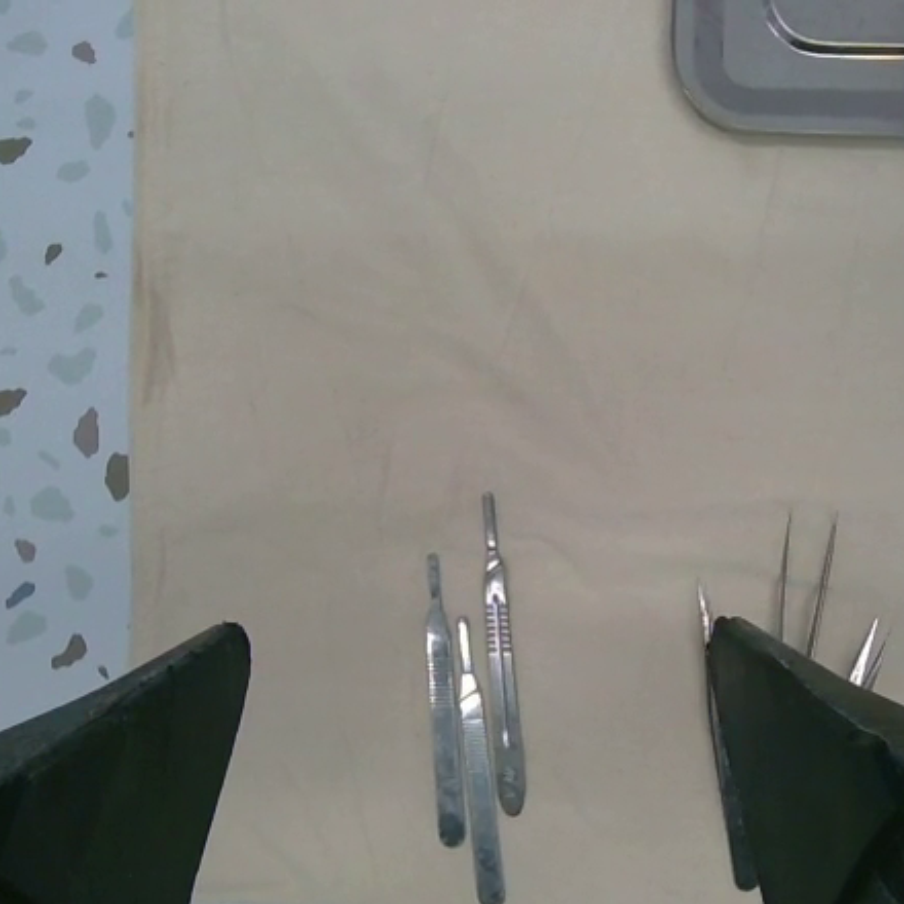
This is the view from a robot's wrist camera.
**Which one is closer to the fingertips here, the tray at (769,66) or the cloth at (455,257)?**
the cloth

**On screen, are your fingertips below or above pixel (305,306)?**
below

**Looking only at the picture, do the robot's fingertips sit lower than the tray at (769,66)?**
yes

